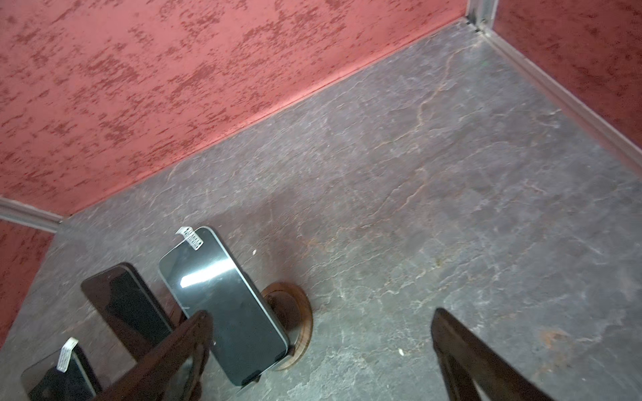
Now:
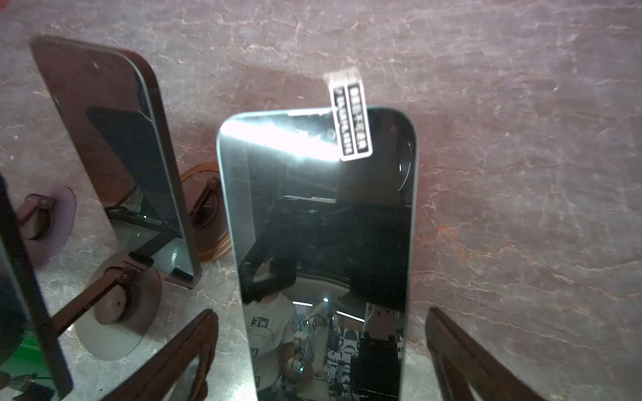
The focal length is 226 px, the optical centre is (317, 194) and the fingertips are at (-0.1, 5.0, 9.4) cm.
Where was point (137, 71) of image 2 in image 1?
[127, 268]
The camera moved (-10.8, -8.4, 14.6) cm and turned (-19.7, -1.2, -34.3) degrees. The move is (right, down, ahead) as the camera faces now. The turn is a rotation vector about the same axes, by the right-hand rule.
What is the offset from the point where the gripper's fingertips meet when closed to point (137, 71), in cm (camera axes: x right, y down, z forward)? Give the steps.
Match in image 1: (127, 268)
Lens distortion: small
Corrected for the turn = (127, 268) rotated by (19.7, 1.2, 34.3) degrees = (143, 73)
Shift in x = 143 - 137 = 6 px, too small to triangulate
Estimated depth: about 10.1 cm
Right of the camera: about -8.0 cm
Down from the camera: about -5.2 cm
Offset = (right, down, depth) - fingertips = (-8.0, -5.2, 10.1) - (-0.1, 5.0, 9.4) = (-7.9, -10.2, 0.7) cm
Would closing now pinch that exact spot? no
